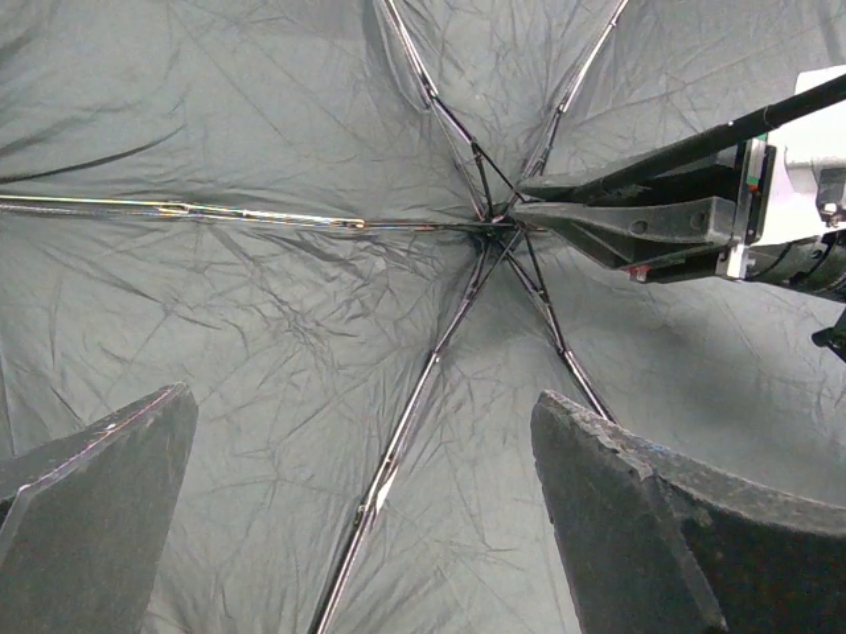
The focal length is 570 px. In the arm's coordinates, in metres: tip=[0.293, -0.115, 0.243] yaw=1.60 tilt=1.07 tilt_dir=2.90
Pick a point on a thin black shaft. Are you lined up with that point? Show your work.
Thin black shaft: pixel (713, 141)
Going straight down, the gripper lands at: (198, 392)
Gap right in the picture ≈ 0.198 m
Gap up in the picture ≈ 0.118 m
Picture right, in the arm's axes = (cos(yaw), sin(yaw)) = (cos(1.60), sin(1.60)) = (-0.029, 1.000)
Picture up, in the arm's axes = (-sin(yaw), cos(yaw)) = (-1.000, -0.029)
Move = gap right × picture right + gap up × picture up = 0.198 × (-0.029, 1.000) + 0.118 × (-1.000, -0.029) = (-0.124, 0.195) m
New position = tip + move = (0.293, -0.115) + (-0.124, 0.195) = (0.169, 0.080) m
Length of the move = √((-0.124)² + 0.195²) = 0.231 m
Lined up (within 0.02 m)? 0.231 ≥ 0.02, so no
